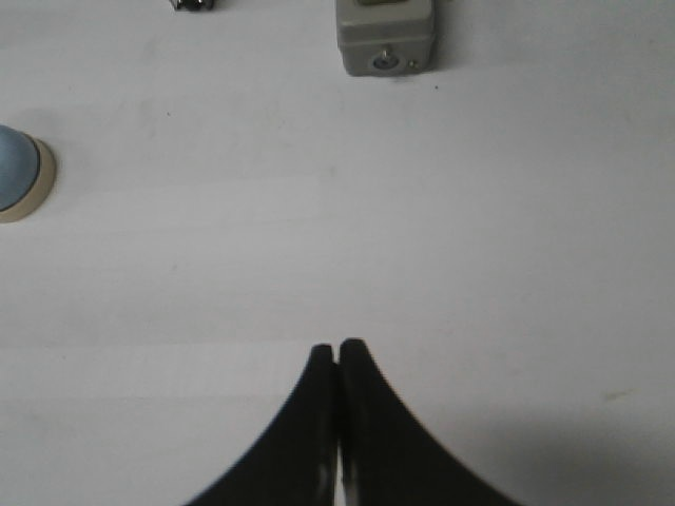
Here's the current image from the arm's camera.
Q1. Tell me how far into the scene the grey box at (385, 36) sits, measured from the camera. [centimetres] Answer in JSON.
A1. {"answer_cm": 31.8}

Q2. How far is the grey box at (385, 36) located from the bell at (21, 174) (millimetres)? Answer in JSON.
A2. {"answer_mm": 245}

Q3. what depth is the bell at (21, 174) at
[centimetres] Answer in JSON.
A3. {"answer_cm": 33.4}

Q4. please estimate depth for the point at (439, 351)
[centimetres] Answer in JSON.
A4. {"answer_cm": 29.5}

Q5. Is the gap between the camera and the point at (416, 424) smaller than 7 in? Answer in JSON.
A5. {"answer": true}

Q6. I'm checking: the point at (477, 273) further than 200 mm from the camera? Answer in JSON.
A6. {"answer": true}

